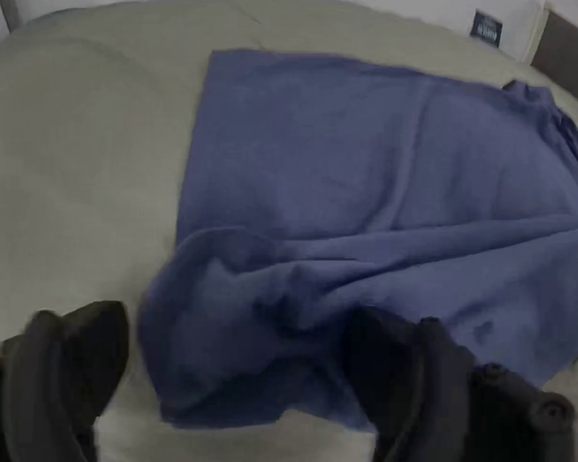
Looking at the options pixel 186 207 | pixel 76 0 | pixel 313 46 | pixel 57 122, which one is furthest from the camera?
pixel 76 0

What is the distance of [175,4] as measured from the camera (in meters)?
0.471

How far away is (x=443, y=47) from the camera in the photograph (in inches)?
18.09

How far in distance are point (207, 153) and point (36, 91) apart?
272mm

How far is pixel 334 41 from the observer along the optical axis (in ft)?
1.105

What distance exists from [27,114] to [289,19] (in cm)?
45.7

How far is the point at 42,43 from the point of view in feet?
0.950

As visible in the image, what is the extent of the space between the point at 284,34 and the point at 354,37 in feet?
0.426

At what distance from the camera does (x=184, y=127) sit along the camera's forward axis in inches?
7.15

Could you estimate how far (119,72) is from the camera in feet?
0.728

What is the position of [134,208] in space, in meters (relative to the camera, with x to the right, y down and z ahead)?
(-0.089, -0.011, 0.139)

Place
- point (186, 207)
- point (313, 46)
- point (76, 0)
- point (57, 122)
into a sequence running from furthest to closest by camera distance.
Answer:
point (76, 0)
point (313, 46)
point (57, 122)
point (186, 207)

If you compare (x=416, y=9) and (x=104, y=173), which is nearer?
(x=104, y=173)

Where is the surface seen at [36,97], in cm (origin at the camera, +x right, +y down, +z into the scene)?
(-28.8, -14.8, 18.8)

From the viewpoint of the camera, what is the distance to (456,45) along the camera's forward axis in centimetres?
52.1

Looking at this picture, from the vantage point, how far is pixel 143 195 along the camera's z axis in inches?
5.69

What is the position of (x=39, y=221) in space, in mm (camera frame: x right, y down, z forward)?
(-155, 0, 121)

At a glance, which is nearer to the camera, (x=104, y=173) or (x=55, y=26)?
(x=104, y=173)

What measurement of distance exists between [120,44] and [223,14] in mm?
227

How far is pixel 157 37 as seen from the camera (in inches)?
11.50

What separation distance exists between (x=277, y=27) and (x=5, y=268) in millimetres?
469

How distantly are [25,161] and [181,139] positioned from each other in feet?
0.459

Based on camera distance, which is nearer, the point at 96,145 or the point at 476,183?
the point at 96,145
